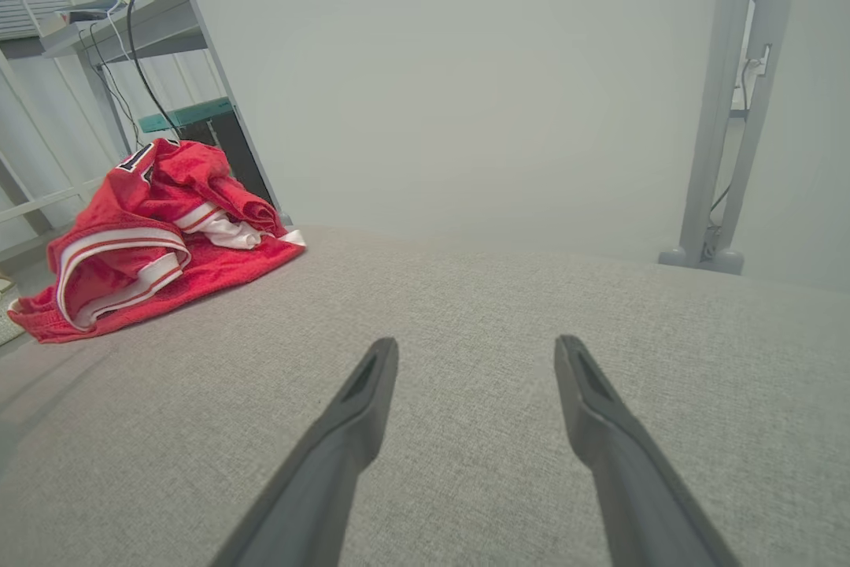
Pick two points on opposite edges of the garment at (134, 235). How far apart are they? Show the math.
Physical span: about 12.4 cm
Edges: (105, 177), (171, 309)
Apparent span = sqrt((171 - 105)^2 + (309 - 177)^2) = 148 px
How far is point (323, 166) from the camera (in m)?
0.86
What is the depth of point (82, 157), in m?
1.81
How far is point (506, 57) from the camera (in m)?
0.56
